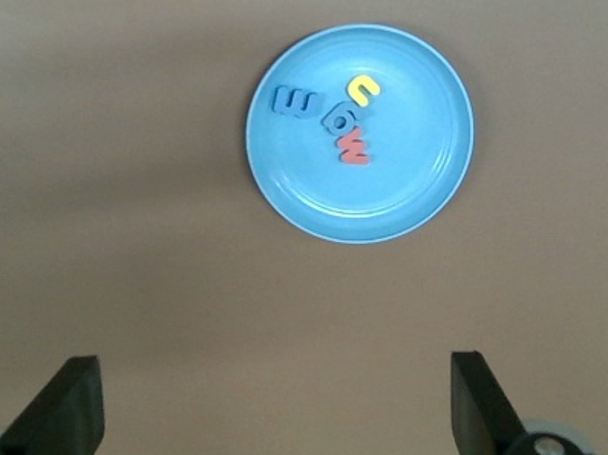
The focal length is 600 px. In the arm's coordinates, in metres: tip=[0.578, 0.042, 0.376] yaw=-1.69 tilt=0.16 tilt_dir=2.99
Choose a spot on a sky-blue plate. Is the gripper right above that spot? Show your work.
Sky-blue plate: at (417, 124)
Where the gripper would land: (302, 99)
Error right in the image ≈ 0.103 m
Error up in the image ≈ -0.025 m
Image right, in the arm's axes = (cos(yaw), sin(yaw)) = (cos(-1.69), sin(-1.69)) = (-0.119, -0.993)
Image up, in the arm's axes = (-sin(yaw), cos(yaw)) = (0.993, -0.119)
Move = error right * image right + error up * image up = 0.103 * (-0.119, -0.993) + (-0.025) * (0.993, -0.119) = (-0.037, -0.099) m
Target = tip + move = (0.578, 0.042) + (-0.037, -0.099) = (0.541, -0.057) m
Distance to move = sqrt((-0.037)^2 + (-0.099)^2) = 0.106 m
Lined up (within 0.02 m)? 0.106 >= 0.02, so no
